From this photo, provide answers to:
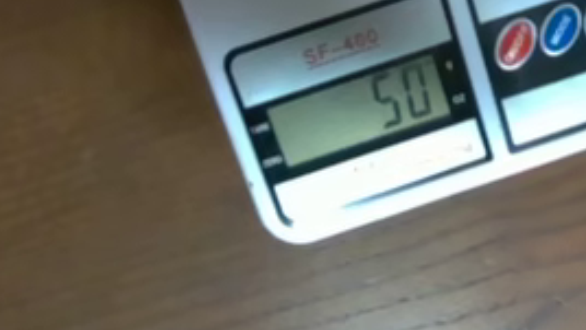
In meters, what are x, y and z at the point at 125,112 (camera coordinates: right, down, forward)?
(-0.052, -0.016, 0.234)

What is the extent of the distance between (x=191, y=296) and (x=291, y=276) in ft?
0.109

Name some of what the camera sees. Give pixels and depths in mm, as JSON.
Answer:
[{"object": "display", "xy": [364, 108], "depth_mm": 211}, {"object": "buttons", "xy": [560, 27], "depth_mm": 206}]

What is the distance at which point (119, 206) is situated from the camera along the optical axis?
23.5 cm

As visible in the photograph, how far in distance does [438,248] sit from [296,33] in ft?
0.271

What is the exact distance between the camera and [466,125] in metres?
0.211

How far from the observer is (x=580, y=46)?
20.6 centimetres

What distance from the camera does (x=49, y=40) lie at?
0.234m

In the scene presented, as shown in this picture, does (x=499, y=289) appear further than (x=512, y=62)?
Yes

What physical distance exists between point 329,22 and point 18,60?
99 mm

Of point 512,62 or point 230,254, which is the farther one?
point 230,254

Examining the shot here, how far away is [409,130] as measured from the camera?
21.1 centimetres

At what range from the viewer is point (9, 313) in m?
0.239

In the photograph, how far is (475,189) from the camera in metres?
0.228

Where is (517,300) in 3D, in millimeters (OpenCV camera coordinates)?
(75, 45, 229)

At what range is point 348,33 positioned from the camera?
8.17 inches

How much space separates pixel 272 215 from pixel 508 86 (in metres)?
0.081
